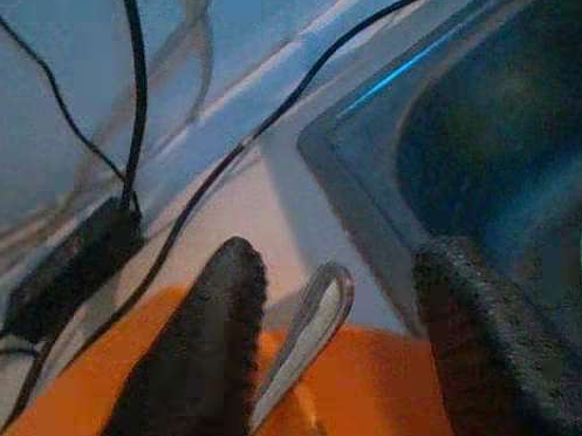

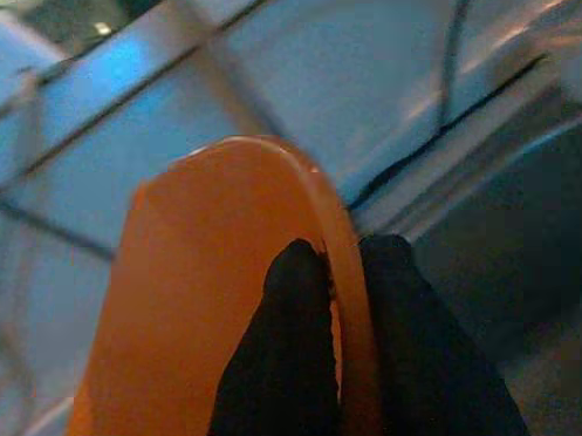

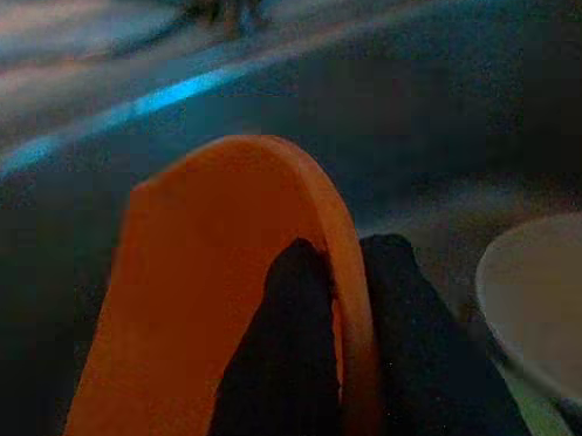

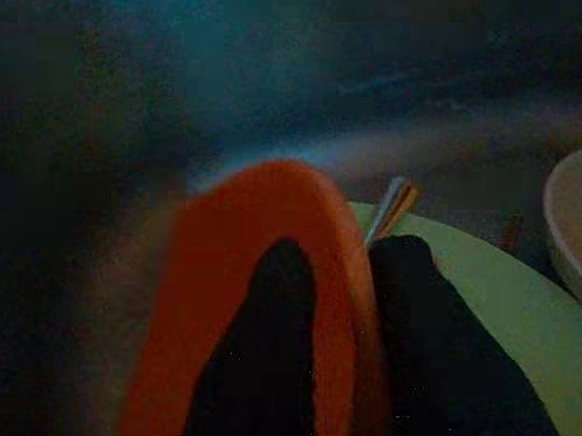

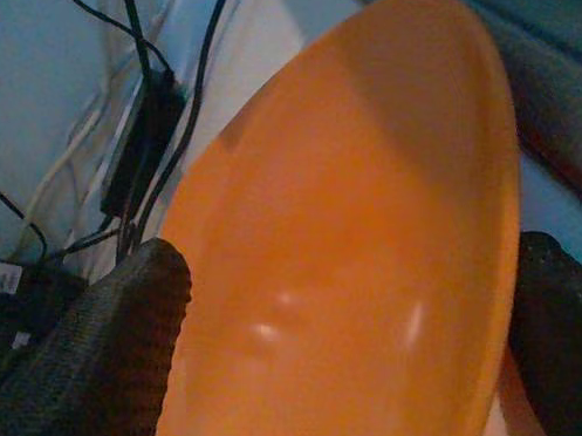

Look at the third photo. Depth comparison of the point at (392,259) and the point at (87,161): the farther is the point at (87,161).
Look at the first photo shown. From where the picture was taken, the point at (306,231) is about 12 in away.
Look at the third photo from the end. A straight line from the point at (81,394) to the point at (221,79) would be 7 in long.
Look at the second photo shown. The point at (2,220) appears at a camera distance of 14 in.
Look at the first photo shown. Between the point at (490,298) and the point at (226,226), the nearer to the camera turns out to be the point at (490,298).
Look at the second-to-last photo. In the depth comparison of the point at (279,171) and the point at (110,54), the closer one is the point at (279,171).
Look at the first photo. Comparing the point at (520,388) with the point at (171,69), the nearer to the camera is the point at (520,388).
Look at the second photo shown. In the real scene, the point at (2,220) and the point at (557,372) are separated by 17 in, point to point.
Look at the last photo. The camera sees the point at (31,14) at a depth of 15 in.
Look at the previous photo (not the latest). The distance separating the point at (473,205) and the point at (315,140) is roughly 4 in.
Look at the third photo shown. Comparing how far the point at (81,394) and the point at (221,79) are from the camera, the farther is the point at (221,79).
